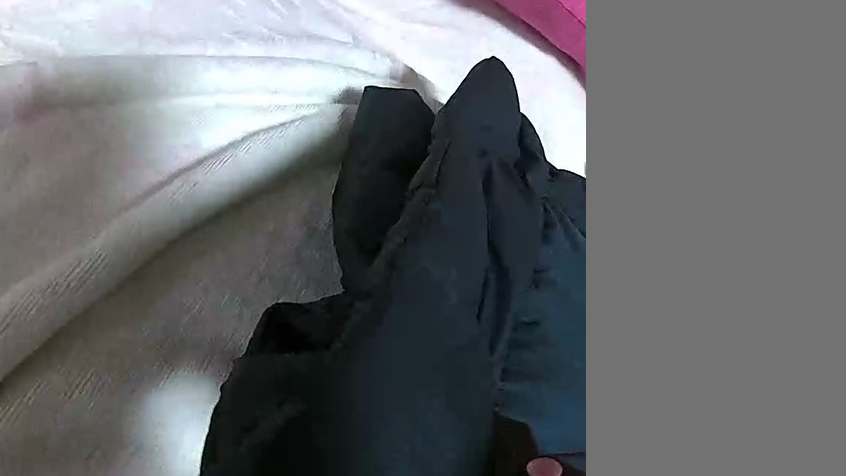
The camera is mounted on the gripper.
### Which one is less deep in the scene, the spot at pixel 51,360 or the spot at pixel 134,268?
The spot at pixel 51,360.

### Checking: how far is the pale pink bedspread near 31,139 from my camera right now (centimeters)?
15.1 centimetres.

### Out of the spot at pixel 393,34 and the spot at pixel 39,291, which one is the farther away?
The spot at pixel 393,34.

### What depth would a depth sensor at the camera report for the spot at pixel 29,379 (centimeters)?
11.7 centimetres.

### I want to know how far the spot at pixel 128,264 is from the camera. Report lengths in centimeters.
14.9 centimetres.

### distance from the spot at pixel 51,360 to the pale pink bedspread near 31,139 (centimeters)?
8.0 centimetres.

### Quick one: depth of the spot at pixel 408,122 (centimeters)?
19.9 centimetres.

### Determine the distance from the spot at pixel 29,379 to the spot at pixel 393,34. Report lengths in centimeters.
35.1 centimetres.

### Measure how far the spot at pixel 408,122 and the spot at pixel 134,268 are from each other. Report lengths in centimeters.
13.0 centimetres.

